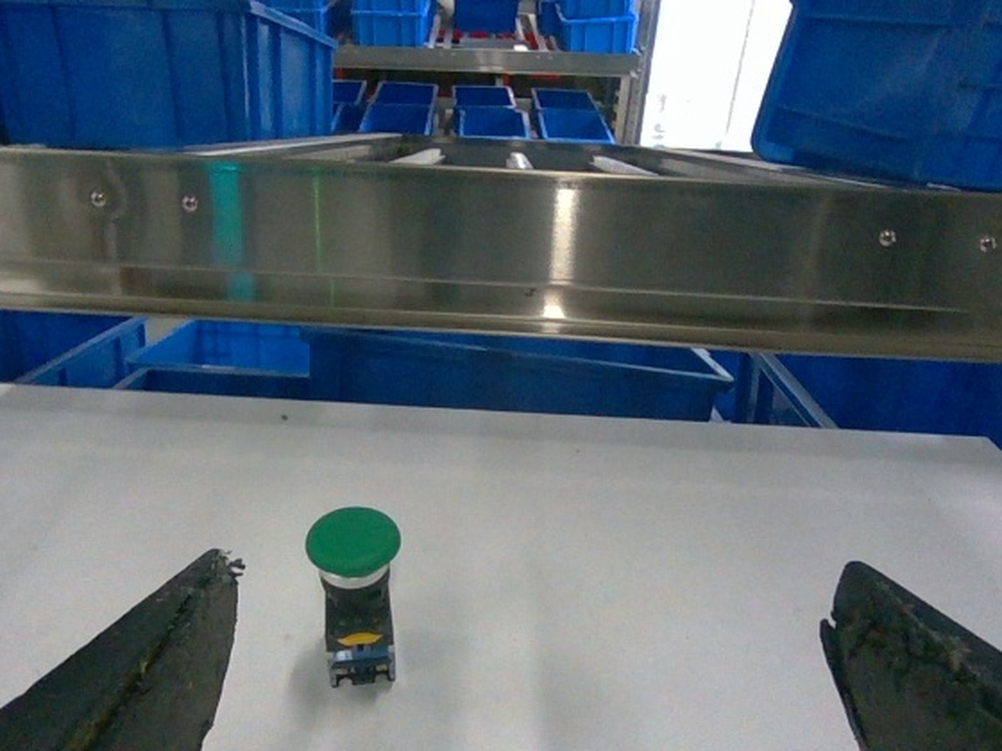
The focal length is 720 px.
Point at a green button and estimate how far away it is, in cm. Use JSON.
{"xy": [355, 598], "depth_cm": 28.6}
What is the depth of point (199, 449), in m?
0.47
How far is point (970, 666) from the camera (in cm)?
7.5
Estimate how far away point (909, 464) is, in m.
0.50
